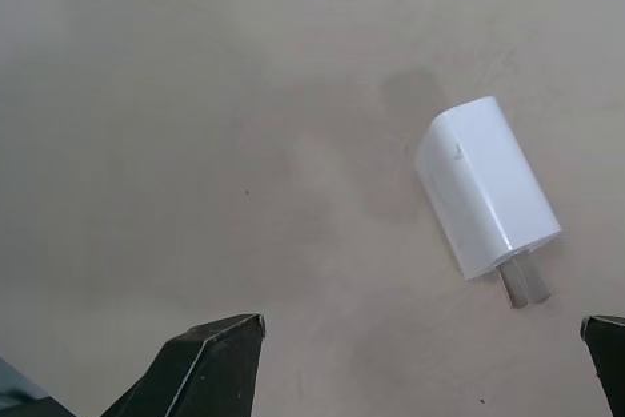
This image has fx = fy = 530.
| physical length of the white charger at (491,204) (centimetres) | 6.3 |
